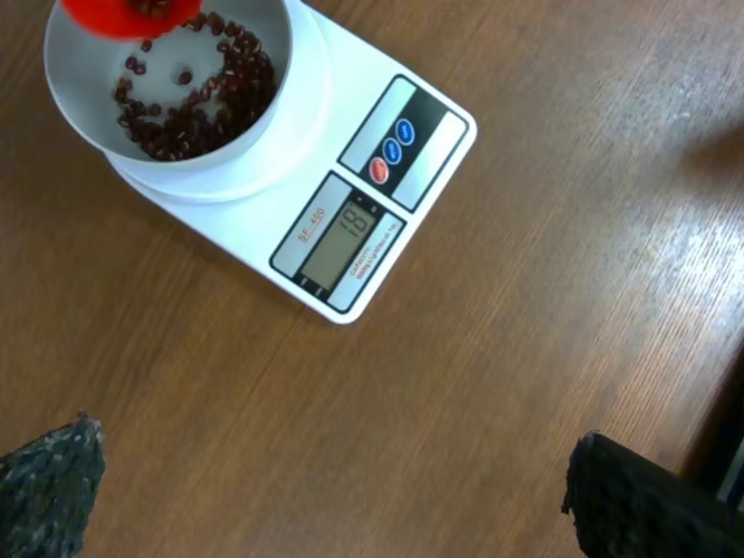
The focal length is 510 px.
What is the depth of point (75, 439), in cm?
8.6
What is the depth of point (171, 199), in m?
0.290
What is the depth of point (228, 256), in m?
0.315
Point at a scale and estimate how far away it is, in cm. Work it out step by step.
Pixel: (316, 210)
Edge pixels: (225, 248), (362, 42)
Size in the image = sqrt((362 - 225)^2 + (248 - 42)^2) = 247 px
Physical size ≈ 15.0 cm
Distance from the camera = focal length * physical size / size in the image = 510 * 15.0 / 247 = 31.0 cm
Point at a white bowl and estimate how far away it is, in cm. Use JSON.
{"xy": [82, 56], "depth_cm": 25.9}
